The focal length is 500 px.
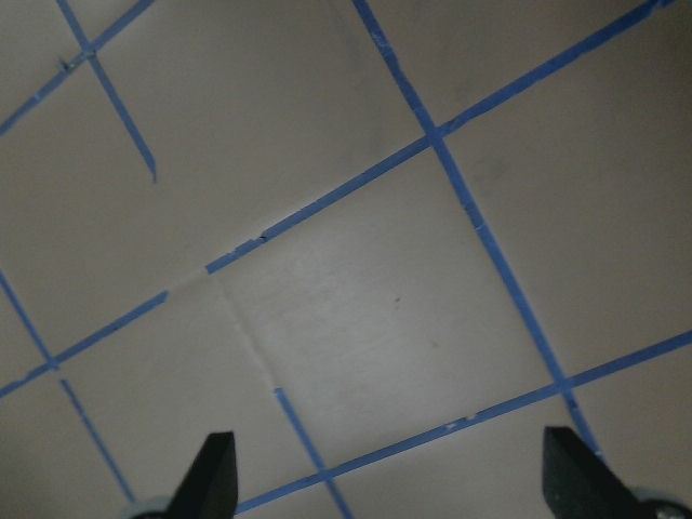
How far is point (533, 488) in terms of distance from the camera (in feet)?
1.51

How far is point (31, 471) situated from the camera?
61.8 centimetres

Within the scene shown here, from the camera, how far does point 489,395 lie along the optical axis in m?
0.45

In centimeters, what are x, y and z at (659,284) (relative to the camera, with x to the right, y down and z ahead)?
(24.6, 2.0, 39.7)

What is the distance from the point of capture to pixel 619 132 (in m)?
0.38

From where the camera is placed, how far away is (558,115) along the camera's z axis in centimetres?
39.0

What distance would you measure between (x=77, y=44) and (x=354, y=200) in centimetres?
31.1

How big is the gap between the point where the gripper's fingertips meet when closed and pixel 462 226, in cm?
29.2

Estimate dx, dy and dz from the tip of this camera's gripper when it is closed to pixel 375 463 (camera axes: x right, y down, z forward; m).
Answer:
(0.015, 0.143, 0.334)

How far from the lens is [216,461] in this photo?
0.419 ft

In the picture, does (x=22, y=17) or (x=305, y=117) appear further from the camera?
(x=22, y=17)

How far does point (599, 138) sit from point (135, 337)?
479 mm

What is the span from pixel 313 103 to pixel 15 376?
48.1 cm

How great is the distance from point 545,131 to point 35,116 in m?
0.49

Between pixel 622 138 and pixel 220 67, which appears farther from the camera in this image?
pixel 220 67

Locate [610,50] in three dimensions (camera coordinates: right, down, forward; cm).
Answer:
(19.4, -15.5, 37.2)

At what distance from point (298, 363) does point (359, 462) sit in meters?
0.12

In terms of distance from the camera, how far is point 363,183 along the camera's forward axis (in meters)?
0.44

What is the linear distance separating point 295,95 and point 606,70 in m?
0.25

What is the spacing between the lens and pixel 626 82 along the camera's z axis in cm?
37.3

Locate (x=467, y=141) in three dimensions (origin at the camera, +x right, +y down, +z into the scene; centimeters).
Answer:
(9.7, -9.7, 41.1)

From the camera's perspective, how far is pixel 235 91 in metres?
0.45

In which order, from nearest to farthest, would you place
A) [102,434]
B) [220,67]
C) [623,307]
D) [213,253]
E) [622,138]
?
1. [622,138]
2. [623,307]
3. [220,67]
4. [213,253]
5. [102,434]

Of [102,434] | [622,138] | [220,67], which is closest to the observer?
[622,138]

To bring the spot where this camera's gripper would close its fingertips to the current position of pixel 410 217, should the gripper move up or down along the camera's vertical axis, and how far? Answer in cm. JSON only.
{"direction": "up", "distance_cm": 9.4}

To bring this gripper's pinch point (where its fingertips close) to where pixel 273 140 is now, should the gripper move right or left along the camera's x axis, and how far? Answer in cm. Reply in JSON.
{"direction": "left", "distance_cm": 7.9}
